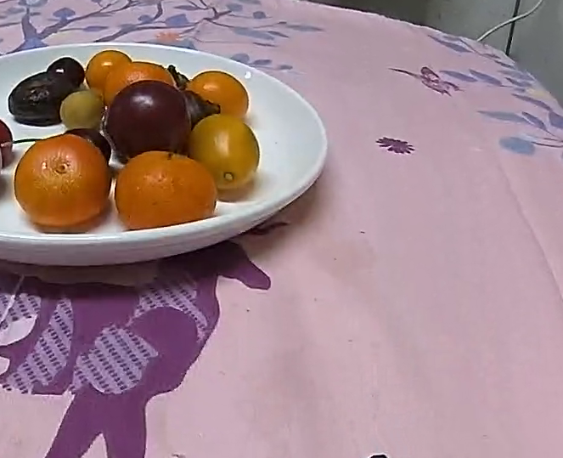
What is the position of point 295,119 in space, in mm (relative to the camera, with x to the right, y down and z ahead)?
(10, -67, 316)

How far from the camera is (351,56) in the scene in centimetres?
51.8

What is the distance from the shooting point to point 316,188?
0.286 m

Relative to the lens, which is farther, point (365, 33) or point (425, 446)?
point (365, 33)

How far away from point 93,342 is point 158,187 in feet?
0.222

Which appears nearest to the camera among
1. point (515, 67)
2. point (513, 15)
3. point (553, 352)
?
point (553, 352)

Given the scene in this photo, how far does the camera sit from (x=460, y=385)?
0.188 metres

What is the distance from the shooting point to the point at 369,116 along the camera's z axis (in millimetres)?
390

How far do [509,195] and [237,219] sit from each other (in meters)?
0.205

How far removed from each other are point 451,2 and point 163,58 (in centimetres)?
90.6

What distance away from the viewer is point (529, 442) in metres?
0.170

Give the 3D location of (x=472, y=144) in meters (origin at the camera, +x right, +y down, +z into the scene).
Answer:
(0.145, -0.066, 0.373)

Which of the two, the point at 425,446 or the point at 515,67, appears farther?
the point at 515,67

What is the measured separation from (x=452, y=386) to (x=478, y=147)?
0.233 m

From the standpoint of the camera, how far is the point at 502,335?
0.214 meters

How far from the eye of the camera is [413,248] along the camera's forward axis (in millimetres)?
254

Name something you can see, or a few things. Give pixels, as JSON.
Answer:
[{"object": "white plate", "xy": [301, 153]}]

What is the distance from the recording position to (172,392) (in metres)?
0.166
